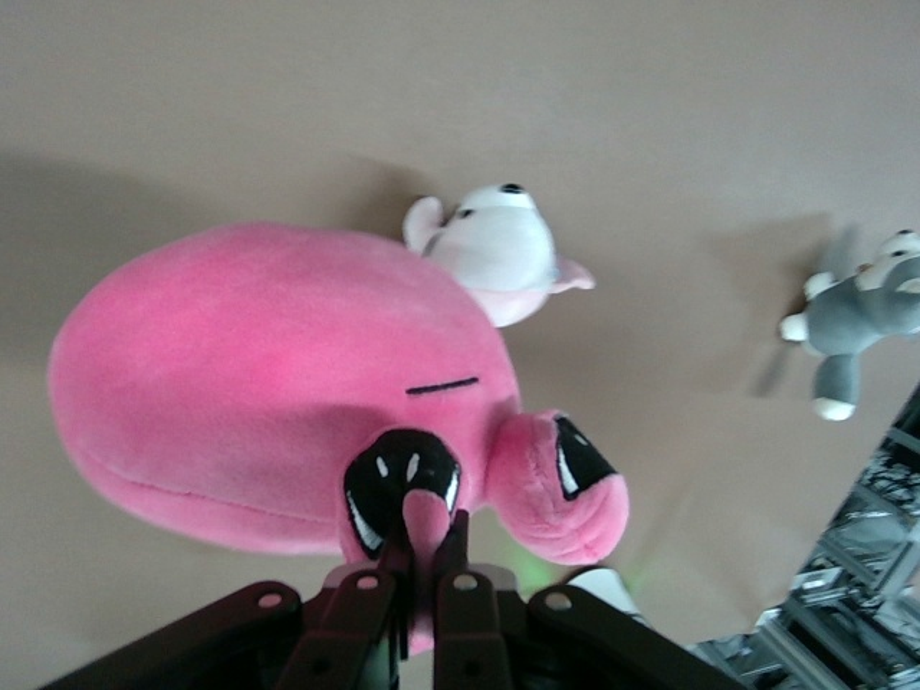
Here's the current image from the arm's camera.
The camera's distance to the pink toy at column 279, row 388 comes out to 6.9 inches.
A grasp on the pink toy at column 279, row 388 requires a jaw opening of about 4.3 inches.
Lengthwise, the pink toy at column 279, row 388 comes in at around 6.5 inches.
